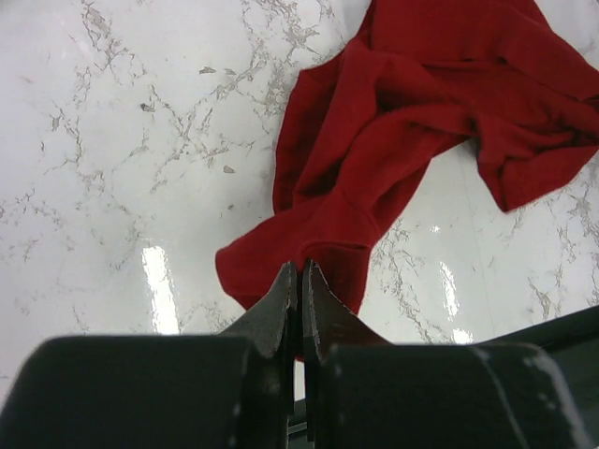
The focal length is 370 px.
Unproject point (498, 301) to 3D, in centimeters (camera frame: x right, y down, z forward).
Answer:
(20.6, 8.1, 38.7)

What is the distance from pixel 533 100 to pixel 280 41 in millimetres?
264

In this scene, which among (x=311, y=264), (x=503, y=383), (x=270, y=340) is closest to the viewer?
(x=503, y=383)

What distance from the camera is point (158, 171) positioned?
12.32 inches

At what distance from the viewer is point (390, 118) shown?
319 mm

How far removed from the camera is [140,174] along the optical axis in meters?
0.309

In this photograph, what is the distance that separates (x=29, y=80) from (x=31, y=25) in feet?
0.150

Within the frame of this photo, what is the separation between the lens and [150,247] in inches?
12.14

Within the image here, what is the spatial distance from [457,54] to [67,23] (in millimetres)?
347

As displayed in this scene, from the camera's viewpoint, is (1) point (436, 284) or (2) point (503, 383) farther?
(1) point (436, 284)

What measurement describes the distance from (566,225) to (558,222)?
1.2cm

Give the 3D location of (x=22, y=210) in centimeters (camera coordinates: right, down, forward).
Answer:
(-22.3, -1.2, 28.7)

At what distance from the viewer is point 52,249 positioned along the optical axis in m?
0.291

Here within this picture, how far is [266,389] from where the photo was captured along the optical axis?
49mm

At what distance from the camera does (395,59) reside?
1.037ft

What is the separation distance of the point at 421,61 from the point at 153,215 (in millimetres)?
282

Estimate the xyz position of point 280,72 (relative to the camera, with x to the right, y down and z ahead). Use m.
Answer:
(-0.023, -0.144, 0.343)

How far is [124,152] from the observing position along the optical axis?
307 mm

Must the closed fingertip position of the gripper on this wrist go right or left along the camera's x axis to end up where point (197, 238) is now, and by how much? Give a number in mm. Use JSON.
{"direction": "left", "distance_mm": 91}

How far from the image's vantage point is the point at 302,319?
8.9 cm

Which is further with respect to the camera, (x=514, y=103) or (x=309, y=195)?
(x=514, y=103)

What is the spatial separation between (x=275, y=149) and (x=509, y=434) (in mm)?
324

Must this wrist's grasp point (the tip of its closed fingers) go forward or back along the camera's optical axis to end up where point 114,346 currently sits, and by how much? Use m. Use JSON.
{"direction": "back", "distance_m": 0.115}

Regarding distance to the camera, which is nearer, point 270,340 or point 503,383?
point 503,383

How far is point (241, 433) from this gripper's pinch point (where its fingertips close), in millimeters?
114

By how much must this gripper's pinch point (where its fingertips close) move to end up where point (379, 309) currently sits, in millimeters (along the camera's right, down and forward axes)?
(74, 62, 205)

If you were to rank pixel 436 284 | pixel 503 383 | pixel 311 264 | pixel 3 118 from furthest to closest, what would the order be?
pixel 436 284 → pixel 3 118 → pixel 311 264 → pixel 503 383
